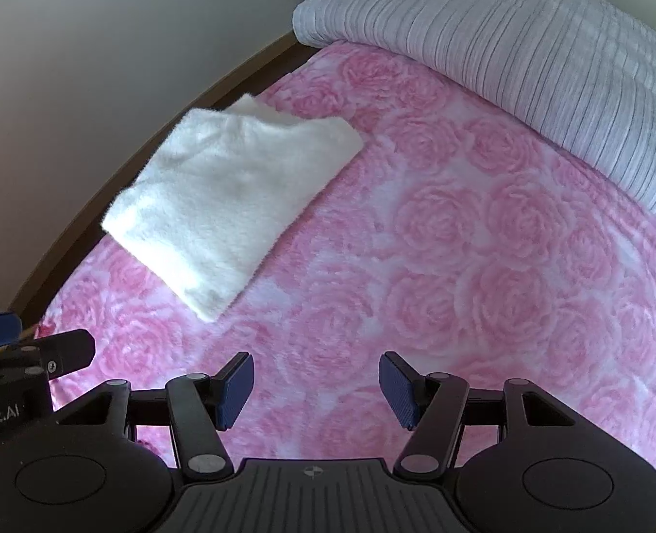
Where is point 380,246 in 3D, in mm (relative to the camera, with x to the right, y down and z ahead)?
(68, -25, 468)

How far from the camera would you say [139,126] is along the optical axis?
3.997 feet

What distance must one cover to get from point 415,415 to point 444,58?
64.9 cm

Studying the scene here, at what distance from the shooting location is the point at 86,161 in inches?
43.37

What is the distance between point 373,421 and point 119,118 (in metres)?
1.341

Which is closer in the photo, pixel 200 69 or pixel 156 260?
pixel 156 260

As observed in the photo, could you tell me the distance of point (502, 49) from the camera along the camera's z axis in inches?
19.57

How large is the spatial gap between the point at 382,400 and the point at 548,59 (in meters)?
0.596

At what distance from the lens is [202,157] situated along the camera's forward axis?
1.607 ft

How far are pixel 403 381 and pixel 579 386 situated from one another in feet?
1.264

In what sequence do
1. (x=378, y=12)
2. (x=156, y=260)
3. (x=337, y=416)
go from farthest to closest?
(x=378, y=12) → (x=156, y=260) → (x=337, y=416)

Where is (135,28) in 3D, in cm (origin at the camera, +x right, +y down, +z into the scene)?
(-66.2, -84.9, 94.5)

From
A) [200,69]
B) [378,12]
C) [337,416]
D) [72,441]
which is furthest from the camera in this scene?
[200,69]

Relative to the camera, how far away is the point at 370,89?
1.969ft

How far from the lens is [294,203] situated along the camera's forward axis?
1.535ft

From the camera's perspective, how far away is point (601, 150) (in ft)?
1.460

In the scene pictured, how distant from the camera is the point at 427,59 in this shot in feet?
1.903

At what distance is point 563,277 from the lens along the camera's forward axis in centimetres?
40.2

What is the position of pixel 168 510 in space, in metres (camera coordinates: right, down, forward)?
(-0.025, 0.039, 0.044)

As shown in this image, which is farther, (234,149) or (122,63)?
(122,63)

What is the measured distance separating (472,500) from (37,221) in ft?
4.903

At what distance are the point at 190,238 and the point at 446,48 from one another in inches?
21.13

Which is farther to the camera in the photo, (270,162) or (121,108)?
(121,108)
